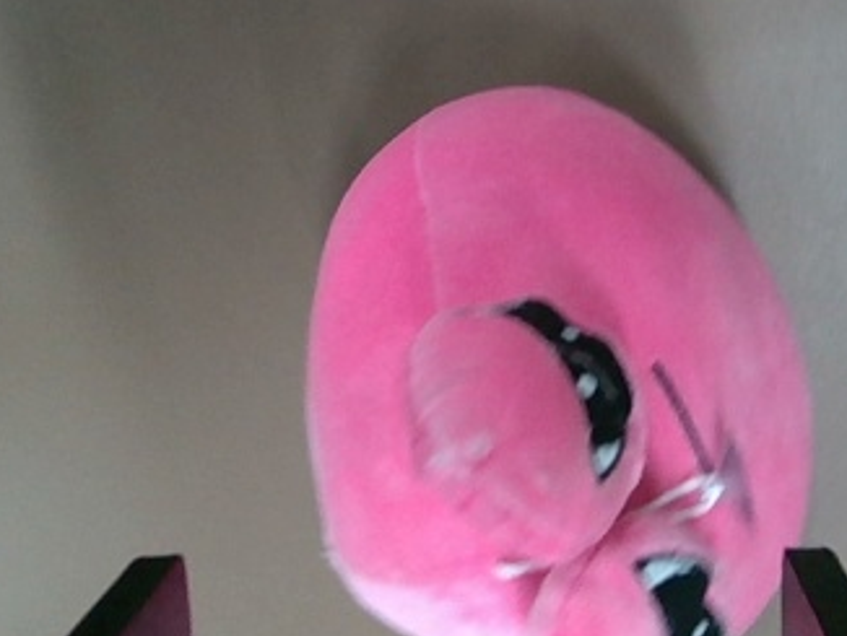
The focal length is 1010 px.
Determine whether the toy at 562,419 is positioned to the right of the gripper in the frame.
Yep

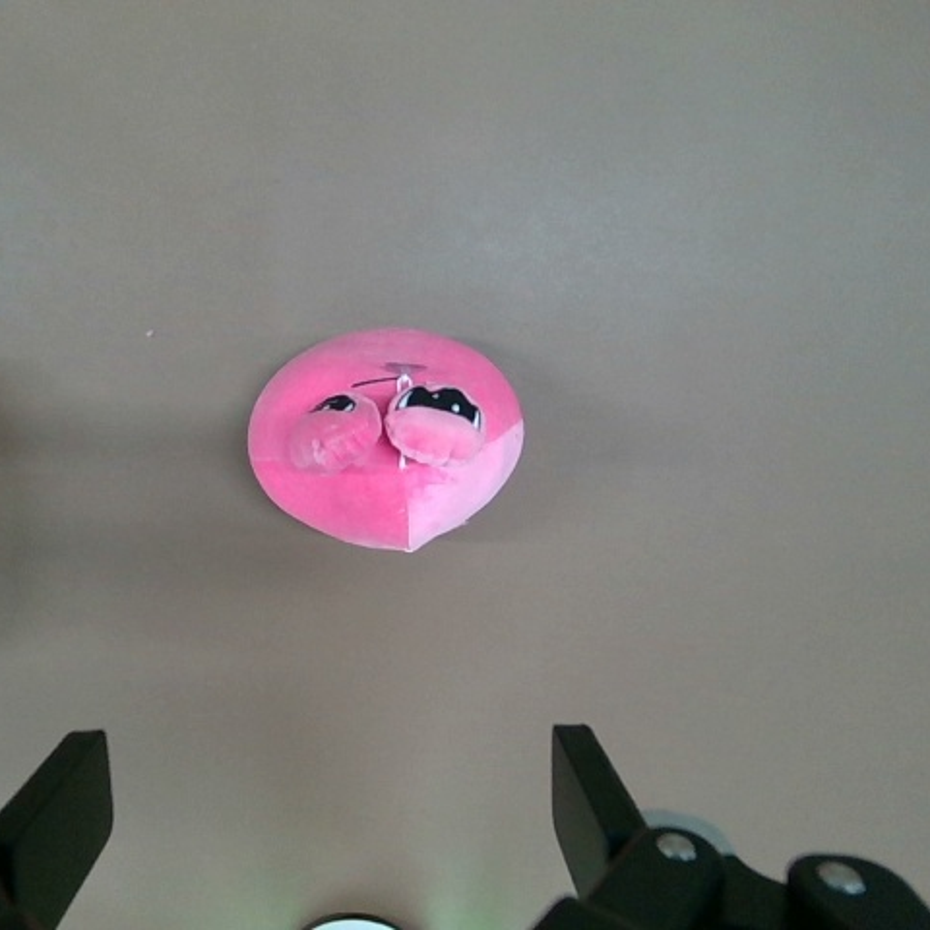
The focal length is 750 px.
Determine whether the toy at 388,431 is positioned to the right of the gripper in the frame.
Yep

